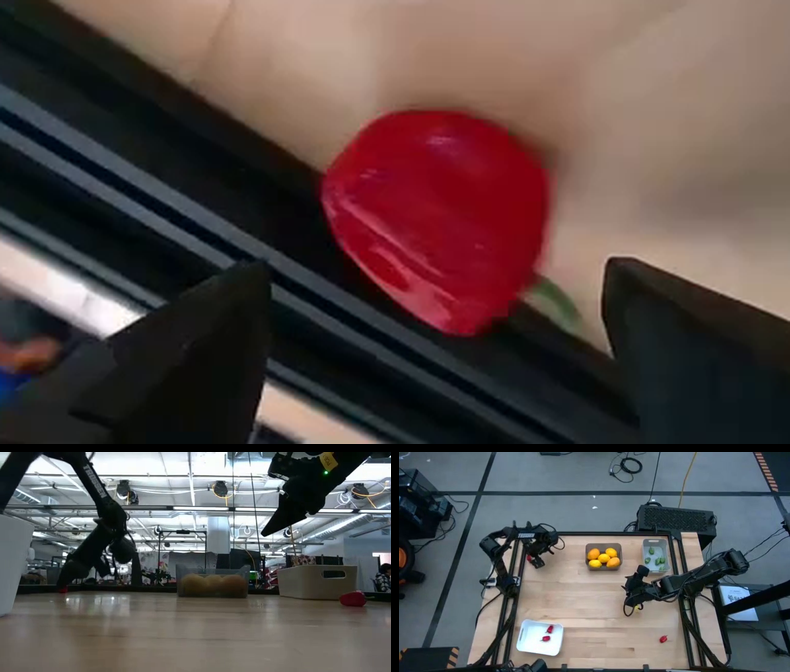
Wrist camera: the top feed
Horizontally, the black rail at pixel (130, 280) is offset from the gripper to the left.
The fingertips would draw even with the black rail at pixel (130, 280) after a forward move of 43 millimeters.
